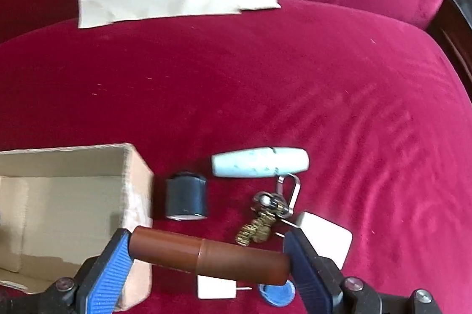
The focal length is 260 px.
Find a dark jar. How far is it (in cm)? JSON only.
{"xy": [186, 196], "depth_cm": 20.6}
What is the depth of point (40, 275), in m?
0.202
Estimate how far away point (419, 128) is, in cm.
25.7
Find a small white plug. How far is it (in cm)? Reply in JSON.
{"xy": [215, 287], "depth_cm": 18.7}
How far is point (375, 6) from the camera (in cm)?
34.1
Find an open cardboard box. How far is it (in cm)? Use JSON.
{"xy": [135, 184], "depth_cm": 17.9}
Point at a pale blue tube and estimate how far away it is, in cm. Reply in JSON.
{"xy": [260, 163], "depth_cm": 22.1}
